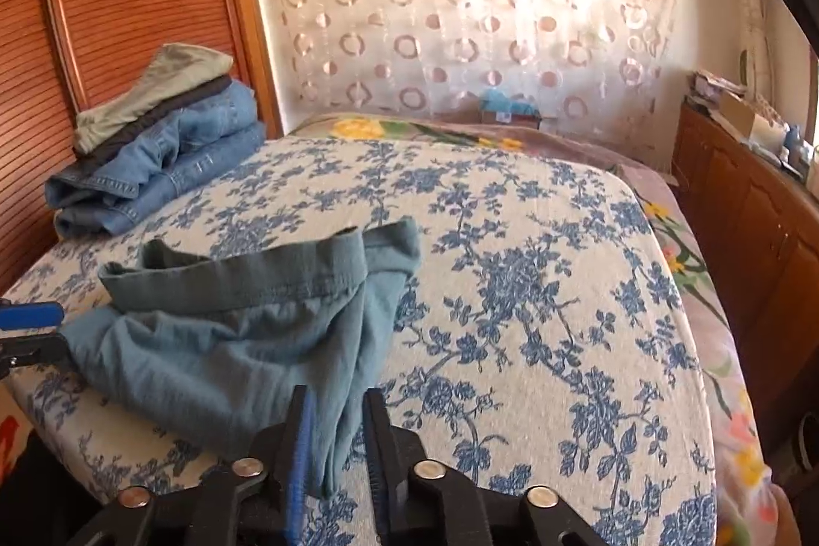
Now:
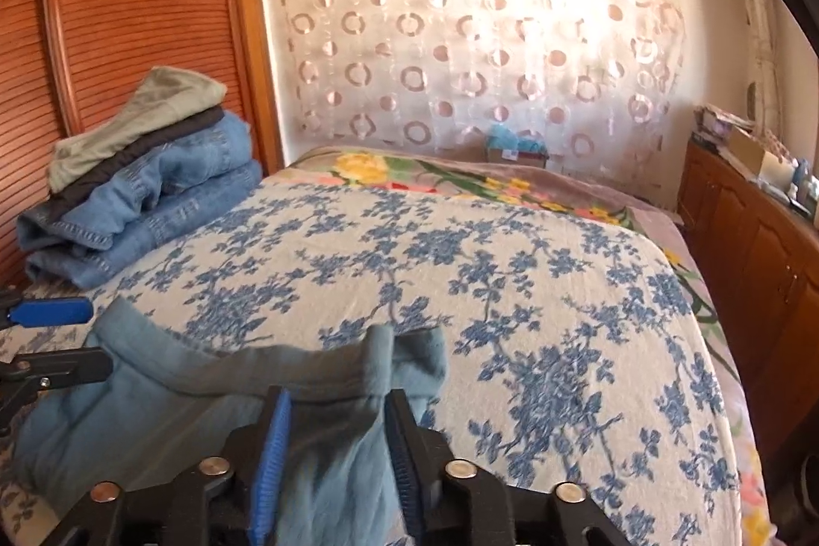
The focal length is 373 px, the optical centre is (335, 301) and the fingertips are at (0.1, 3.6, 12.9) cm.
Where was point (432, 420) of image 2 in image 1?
[412, 296]
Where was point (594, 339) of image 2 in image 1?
[554, 245]
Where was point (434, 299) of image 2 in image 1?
[416, 216]
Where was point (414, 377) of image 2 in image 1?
[394, 257]
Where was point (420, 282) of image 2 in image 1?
[404, 205]
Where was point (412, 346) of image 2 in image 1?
[390, 234]
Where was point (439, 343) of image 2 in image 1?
[414, 232]
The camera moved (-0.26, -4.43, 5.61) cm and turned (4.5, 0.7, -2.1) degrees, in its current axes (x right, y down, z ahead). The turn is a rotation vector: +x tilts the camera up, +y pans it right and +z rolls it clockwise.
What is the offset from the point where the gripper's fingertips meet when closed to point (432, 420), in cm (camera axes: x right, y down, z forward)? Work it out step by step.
In image 1: (412, 296)
Lens distortion: too large to triangulate
Estimated depth: about 18.3 cm
Right of the camera: about 5.1 cm
Down from the camera: about 6.2 cm
From the fingertips = (right, down, depth) - fingertips = (5.1, 6.2, 18.3) - (0.1, 3.6, 12.9) = (5.0, 2.6, 5.4) cm
Between the fingers? no
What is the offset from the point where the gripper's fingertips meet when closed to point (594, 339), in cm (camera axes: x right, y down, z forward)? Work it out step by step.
In image 1: (554, 245)
Lens distortion: too large to triangulate
Estimated depth: about 20.8 cm
Right of the camera: about 17.6 cm
Down from the camera: about 2.6 cm
From the fingertips = (right, down, depth) - fingertips = (17.6, 2.6, 20.8) - (0.1, 3.6, 12.9) = (17.5, -1.0, 7.9) cm
Between the fingers? no
